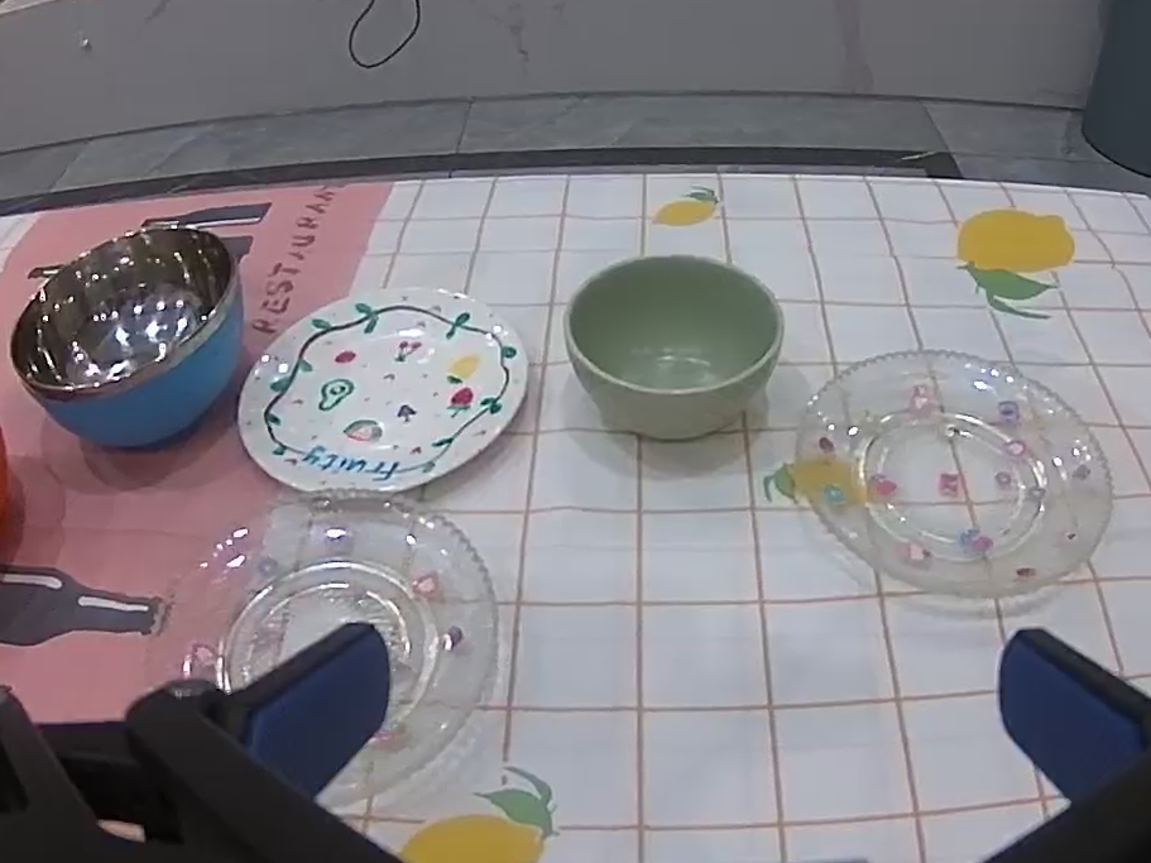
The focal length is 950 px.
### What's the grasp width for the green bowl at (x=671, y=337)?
Around 97 millimeters across.

